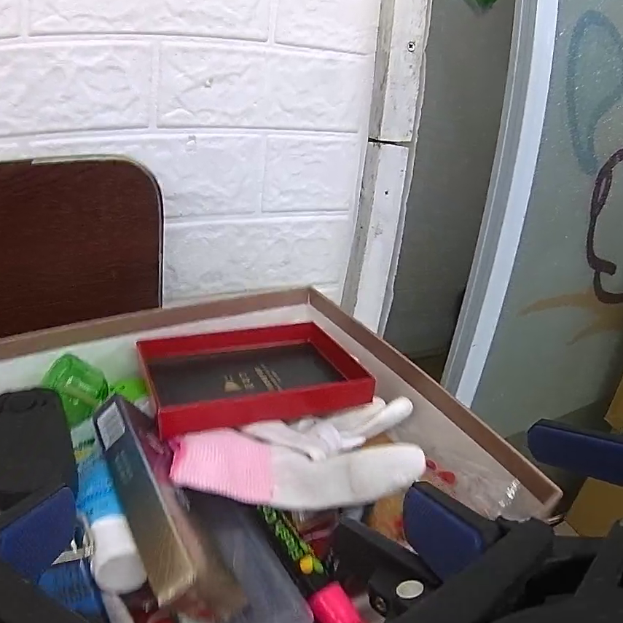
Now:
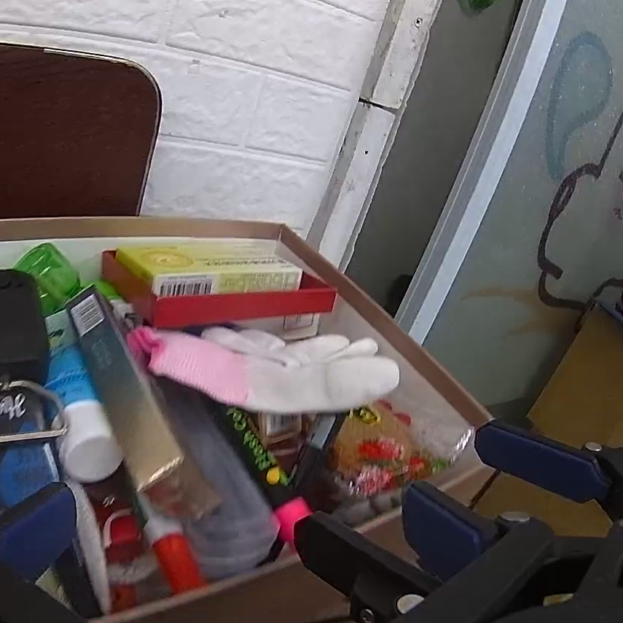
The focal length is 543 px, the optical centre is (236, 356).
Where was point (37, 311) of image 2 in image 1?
[63, 428]
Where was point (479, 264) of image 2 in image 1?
[527, 278]
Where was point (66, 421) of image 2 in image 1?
[92, 540]
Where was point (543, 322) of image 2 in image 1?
[606, 321]
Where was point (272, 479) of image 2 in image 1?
[306, 568]
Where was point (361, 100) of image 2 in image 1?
[370, 139]
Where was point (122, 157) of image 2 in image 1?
[132, 251]
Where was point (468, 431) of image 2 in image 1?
[513, 483]
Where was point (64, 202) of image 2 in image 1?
[85, 305]
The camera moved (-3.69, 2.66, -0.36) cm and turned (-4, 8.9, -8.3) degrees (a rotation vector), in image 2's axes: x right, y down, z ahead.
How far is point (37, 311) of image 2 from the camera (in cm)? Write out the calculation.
In image 1: (63, 428)
Lens distortion: too large to triangulate
Estimated depth ≈ 26.7 cm
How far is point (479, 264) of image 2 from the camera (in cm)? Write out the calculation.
In image 1: (527, 278)
Lens distortion: too large to triangulate
Estimated depth ≈ 66.1 cm
